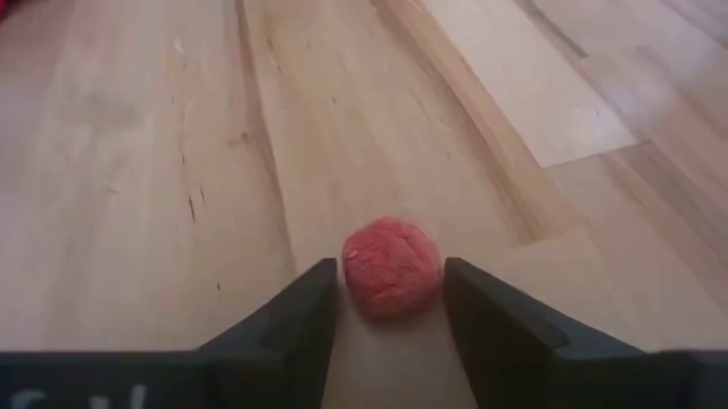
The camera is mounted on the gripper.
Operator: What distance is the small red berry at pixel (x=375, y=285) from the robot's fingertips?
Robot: around 16mm
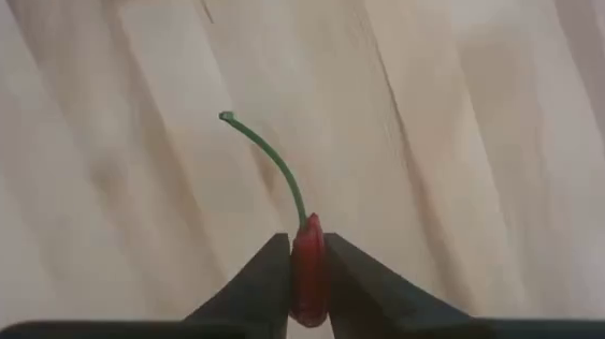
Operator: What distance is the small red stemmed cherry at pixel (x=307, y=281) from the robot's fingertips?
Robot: around 18mm
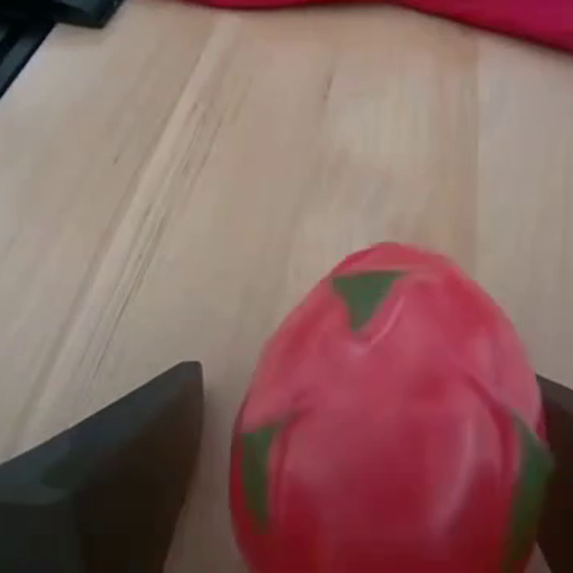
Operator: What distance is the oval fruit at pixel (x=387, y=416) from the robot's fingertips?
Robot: around 39mm
